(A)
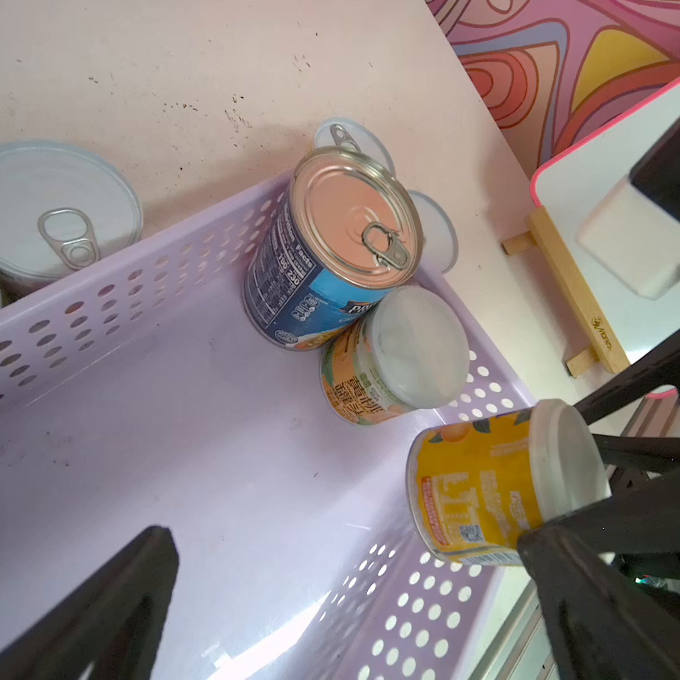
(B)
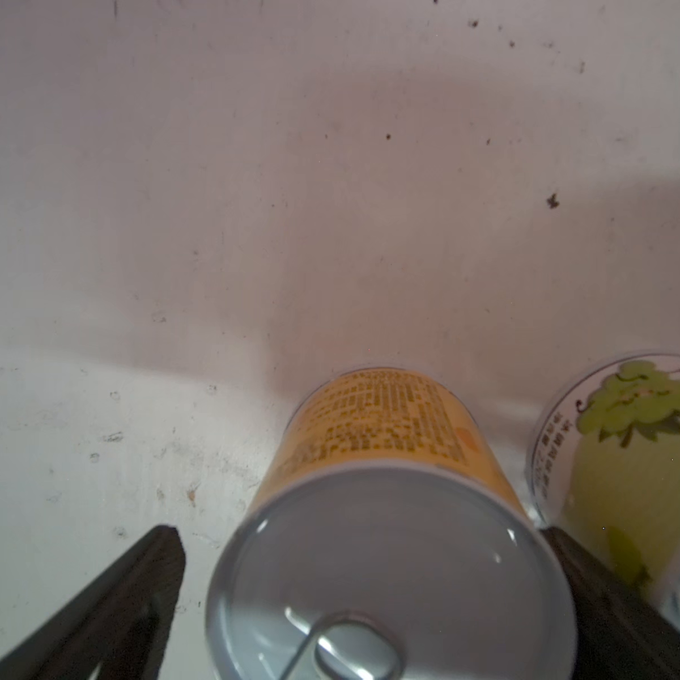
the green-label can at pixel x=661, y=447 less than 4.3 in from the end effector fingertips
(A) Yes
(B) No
A
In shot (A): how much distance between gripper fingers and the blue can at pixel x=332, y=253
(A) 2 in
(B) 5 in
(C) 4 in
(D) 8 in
B
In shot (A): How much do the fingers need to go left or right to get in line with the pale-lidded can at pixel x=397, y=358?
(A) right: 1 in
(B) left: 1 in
A
